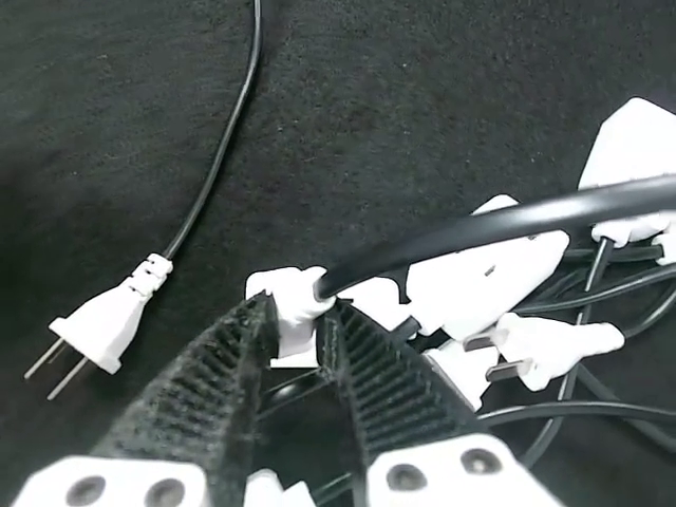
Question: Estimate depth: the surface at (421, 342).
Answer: 16.0 cm

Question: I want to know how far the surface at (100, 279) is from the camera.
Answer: 16.1 cm

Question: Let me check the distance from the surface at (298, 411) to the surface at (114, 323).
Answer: 6.3 cm

